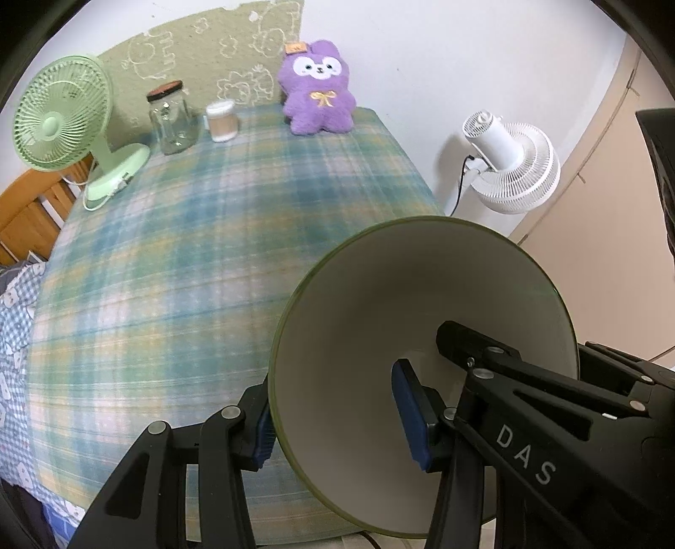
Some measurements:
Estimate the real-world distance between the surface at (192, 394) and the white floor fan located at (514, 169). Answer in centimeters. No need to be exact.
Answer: about 76 cm
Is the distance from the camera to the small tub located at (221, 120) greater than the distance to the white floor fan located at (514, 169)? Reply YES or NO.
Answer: NO
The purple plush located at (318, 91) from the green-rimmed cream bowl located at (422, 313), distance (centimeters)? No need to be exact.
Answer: about 44 cm
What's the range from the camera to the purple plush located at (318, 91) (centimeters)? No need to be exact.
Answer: about 35 cm
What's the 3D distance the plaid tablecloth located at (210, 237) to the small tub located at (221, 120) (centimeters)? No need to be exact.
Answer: about 25 cm
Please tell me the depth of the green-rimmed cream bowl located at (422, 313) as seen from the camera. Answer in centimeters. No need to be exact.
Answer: about 13 cm
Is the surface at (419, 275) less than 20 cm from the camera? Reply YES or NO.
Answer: YES
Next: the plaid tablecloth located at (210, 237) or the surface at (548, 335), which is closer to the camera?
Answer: the surface at (548, 335)
